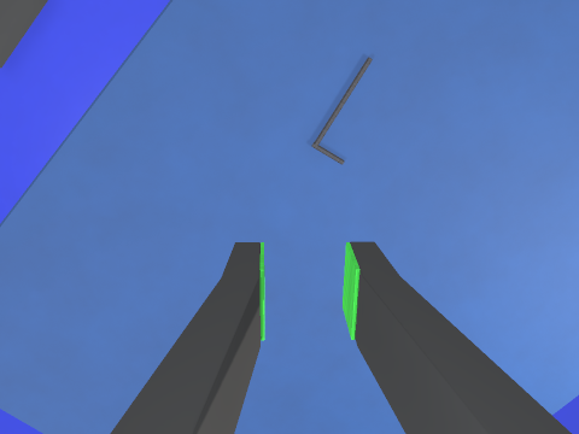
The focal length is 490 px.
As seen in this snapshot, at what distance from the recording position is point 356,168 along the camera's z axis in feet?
1.42

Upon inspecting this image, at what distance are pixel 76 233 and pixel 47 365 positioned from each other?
0.15 m

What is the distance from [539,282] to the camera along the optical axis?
486mm

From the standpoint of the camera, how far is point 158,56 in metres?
0.39

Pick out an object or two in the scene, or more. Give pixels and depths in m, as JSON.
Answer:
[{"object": "hex key", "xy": [335, 113], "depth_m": 0.412}]

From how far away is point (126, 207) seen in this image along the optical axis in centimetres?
43.4

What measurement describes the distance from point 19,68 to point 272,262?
1.02 meters

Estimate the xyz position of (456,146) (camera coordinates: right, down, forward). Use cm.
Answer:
(14.7, -6.2, 43.2)

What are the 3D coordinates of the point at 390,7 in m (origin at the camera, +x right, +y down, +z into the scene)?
(0.080, -0.166, 0.389)

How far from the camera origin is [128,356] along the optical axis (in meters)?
0.49

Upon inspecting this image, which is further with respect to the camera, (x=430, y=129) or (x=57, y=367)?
(x=57, y=367)

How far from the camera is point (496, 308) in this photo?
49.3 centimetres

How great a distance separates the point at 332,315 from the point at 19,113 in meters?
1.06

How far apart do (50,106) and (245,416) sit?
98.8 centimetres

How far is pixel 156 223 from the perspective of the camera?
0.44 meters

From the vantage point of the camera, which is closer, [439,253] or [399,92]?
[399,92]

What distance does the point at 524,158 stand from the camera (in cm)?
44.0
